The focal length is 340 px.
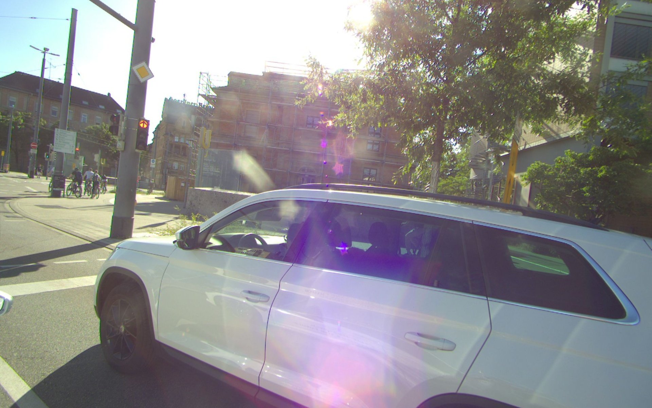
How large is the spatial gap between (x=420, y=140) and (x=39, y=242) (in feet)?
27.4

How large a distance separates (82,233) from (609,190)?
23479 millimetres

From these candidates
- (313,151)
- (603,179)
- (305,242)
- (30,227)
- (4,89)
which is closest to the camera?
(305,242)

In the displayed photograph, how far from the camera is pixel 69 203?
54.7ft

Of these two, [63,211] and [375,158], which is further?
[375,158]

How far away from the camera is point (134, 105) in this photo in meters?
8.86

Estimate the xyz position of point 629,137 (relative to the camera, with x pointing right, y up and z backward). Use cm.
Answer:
(292, 70, -324)

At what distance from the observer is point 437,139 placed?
15.6 ft

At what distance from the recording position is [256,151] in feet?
110

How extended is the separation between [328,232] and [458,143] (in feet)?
11.4

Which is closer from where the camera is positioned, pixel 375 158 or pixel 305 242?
pixel 305 242

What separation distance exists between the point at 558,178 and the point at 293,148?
21.5 m

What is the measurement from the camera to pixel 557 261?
1513mm

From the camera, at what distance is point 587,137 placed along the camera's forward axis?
3.60 meters

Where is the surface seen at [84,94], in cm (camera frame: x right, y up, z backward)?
(-5598, 2634, -7730)

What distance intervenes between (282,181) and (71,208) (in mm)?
19198

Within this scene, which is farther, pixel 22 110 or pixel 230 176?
pixel 22 110

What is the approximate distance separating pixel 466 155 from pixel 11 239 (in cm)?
960

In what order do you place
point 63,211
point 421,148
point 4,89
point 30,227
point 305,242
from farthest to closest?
point 4,89 > point 63,211 > point 30,227 > point 421,148 > point 305,242

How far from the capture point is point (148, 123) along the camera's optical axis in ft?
29.2

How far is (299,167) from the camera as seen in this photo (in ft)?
107

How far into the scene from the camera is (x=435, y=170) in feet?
15.6

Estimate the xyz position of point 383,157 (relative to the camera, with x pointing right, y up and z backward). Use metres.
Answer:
(5.53, 5.21, -32.96)
